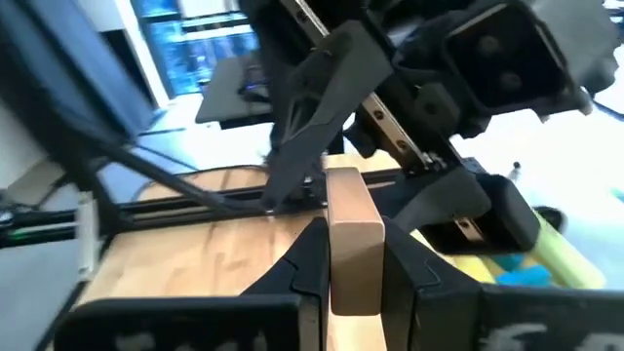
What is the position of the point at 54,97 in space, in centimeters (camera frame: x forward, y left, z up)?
(46.7, 39.3, 11.7)

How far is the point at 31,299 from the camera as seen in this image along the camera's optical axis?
511 mm

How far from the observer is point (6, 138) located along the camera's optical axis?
8.120ft

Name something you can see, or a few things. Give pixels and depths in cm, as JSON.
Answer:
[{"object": "plain light-wood bar", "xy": [353, 245], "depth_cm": 8.6}]

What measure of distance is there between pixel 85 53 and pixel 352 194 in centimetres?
324.5

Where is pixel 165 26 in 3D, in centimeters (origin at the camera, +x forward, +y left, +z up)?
(305.5, 147.9, 145.9)

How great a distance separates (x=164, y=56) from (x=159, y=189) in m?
3.067

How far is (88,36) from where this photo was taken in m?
2.635

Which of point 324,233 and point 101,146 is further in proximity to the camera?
point 101,146

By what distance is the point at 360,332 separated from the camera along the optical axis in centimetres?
41.9

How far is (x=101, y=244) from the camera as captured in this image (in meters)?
0.598

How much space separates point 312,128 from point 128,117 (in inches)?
132.14

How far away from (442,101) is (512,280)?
405 millimetres

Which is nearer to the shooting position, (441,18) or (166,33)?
(441,18)

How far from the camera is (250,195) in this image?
65.6cm

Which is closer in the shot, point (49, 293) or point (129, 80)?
point (49, 293)

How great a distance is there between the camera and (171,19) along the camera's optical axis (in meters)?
3.017

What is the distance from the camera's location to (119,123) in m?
2.849
